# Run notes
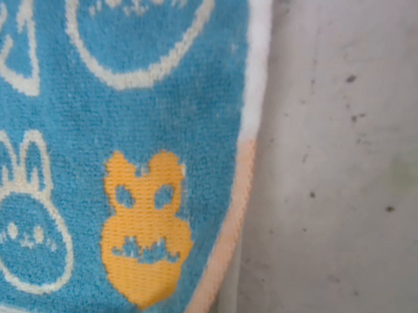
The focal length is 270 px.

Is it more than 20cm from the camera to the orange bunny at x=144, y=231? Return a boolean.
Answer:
false
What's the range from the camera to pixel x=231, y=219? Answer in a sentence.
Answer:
The distance between the lens and pixel x=231, y=219 is 8.9cm.
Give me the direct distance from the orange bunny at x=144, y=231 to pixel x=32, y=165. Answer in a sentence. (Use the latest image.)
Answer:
The distance from the orange bunny at x=144, y=231 to pixel x=32, y=165 is 5.4cm.
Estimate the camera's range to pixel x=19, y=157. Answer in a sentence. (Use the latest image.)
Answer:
Pixel x=19, y=157 sits 10.6cm from the camera.
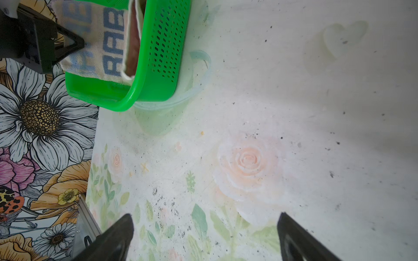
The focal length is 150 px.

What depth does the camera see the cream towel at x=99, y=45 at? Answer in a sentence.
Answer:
From the viewpoint of this photo, the cream towel at x=99, y=45 is 28.7cm away.
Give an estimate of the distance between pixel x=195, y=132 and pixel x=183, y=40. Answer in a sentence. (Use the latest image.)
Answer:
Pixel x=195, y=132 and pixel x=183, y=40 sit about 16.1cm from each other.
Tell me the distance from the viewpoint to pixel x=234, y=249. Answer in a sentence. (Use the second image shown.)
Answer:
Measured from the camera, pixel x=234, y=249 is 20.8cm away.
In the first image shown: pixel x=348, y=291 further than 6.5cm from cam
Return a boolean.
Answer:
true
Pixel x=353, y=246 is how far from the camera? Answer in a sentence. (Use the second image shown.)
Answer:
Pixel x=353, y=246 appears at a camera distance of 14.0cm.
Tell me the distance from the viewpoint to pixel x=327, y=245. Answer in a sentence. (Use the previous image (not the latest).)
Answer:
Pixel x=327, y=245 is at a depth of 8.8cm.
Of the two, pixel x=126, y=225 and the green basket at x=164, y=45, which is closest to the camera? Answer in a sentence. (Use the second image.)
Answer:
Comparing pixel x=126, y=225 and the green basket at x=164, y=45, the smaller distance from the camera belongs to pixel x=126, y=225.
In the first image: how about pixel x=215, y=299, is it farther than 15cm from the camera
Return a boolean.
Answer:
false
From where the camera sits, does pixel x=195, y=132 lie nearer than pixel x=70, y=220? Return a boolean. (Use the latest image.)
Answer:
true
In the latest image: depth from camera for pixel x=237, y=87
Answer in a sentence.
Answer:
By my estimate, pixel x=237, y=87 is 21.4cm from the camera.
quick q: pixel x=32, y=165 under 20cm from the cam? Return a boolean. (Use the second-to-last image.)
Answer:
true
